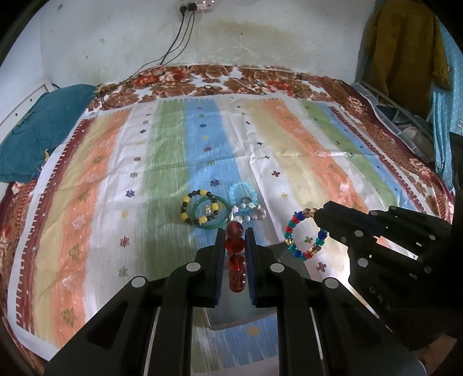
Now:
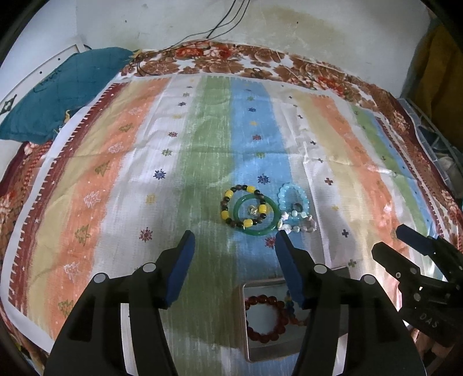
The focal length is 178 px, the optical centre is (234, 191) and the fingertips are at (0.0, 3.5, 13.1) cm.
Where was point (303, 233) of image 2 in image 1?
[255, 221]
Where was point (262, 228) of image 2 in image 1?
[217, 223]
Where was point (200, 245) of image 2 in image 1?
[167, 243]
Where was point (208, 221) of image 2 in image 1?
[171, 224]
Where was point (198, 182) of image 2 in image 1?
[161, 194]
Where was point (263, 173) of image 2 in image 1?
[214, 178]
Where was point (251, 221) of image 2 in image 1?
[206, 218]
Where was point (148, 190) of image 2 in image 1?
[122, 207]
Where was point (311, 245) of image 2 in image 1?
[263, 230]
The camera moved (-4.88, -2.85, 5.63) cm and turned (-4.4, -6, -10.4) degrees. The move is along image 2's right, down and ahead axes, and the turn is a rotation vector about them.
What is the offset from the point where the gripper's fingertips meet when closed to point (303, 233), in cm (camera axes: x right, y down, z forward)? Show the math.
Same point in image 1: (255, 221)
Lens distortion: too large to triangulate
Estimated depth ≈ 26.9 cm
Right of the camera ≈ 11.3 cm
Down from the camera ≈ 7.0 cm
Offset = (right, down, depth) − fingertips = (11.3, 7.0, 26.9) − (0.0, 3.5, 13.1) = (11.3, 3.5, 13.8) cm
Would the fingertips close on that exact spot? no
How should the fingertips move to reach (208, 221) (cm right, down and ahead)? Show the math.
Same point in image 1: (171, 224)
Lens distortion: small
Corrected for the turn = (171, 224) rotated by (4.4, 6, 10.4) degrees = (188, 200)
Shift in y = 200 − 221 = -21 px
Pixels from centre = 200 − 191 = 9 px
Depth = (focal length × move down − pixels from centre × move ahead) / shift = (178 × (-2.85) − 9 × 5.63) / (-21) = (-507.3 − 50.67) / (-21) = -557.97 / (-21) = 26.6 cm
Right of the camera ≈ -4.0 cm
Down from the camera ≈ 4.7 cm
Offset = (right, down, depth) − fingertips = (-4.0, 4.7, 26.6) − (0.0, 3.5, 13.1) = (-4.0, 1.2, 13.5) cm
Would the fingertips close on that exact spot? no
